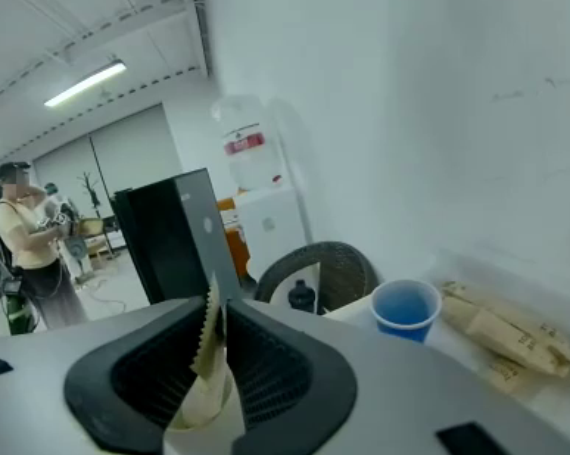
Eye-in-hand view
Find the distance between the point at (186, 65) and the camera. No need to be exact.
Approximately 273 cm.

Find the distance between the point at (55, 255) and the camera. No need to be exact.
Approximately 89 cm.

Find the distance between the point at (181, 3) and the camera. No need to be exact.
Approximately 136 cm.

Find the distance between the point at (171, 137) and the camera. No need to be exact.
Approximately 304 cm.

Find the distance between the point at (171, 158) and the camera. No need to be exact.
Approximately 314 cm.

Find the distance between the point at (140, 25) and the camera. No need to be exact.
Approximately 131 cm.

